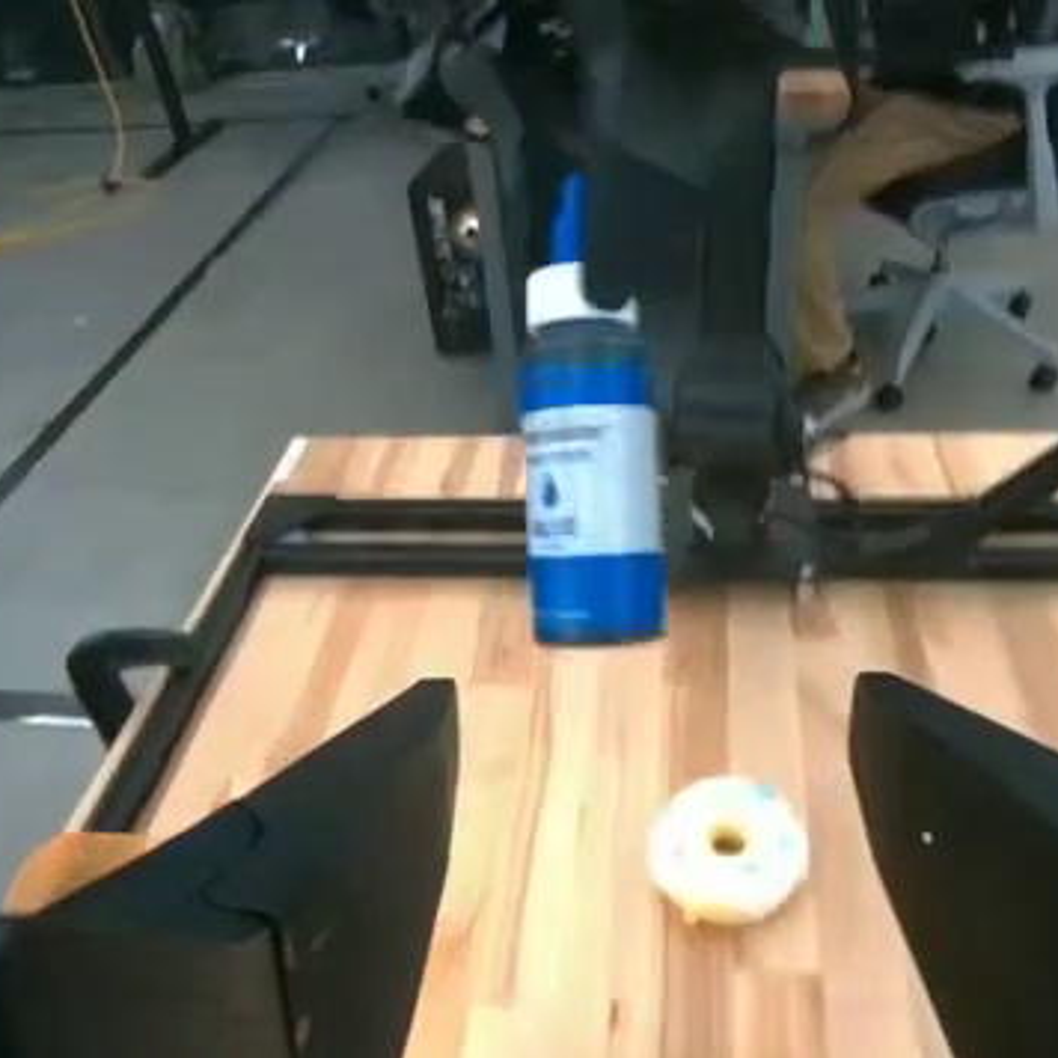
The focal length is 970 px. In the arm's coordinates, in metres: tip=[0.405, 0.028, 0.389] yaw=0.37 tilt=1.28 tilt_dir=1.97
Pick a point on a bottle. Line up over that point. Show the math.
Bottle: at (589, 447)
Where the gripper would land: below the picture
Error right in the picture ≈ -0.011 m
Error up in the picture ≈ 0.127 m
Picture right, in the arm's axes = (cos(yaw), sin(yaw)) = (cos(0.37), sin(0.37)) = (0.932, 0.362)
Picture up, in the arm's axes = (-sin(yaw), cos(yaw)) = (-0.362, 0.932)
Move = error right × picture right + error up × picture up = -0.011 × (0.932, 0.362) + 0.127 × (-0.362, 0.932) = (-0.056, 0.114) m
Target = tip + move = (0.405, 0.028) + (-0.056, 0.114) = (0.349, 0.142) m
Length of the move = √((-0.056)² + 0.114²) = 0.127 m
Lined up to begin with (within 0.02 m)? 0.127 ≥ 0.02, so no
